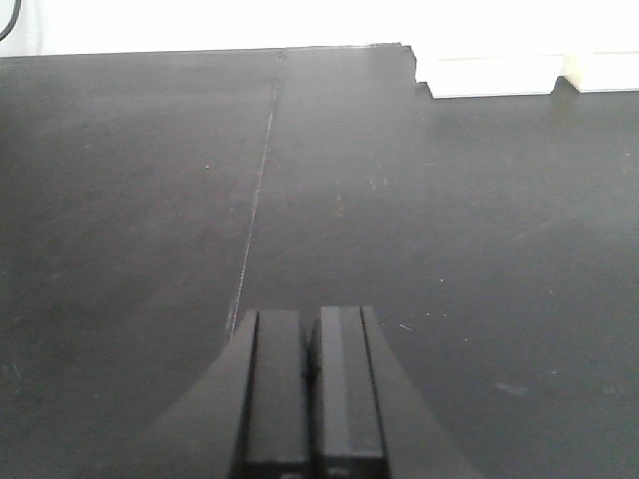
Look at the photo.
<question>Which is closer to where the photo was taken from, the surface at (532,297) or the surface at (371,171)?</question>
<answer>surface at (532,297)</answer>
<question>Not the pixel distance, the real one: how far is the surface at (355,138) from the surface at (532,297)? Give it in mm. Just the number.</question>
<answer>240</answer>
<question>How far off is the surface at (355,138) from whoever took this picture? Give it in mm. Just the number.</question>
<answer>490</answer>
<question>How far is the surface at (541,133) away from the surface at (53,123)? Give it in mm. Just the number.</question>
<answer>508</answer>
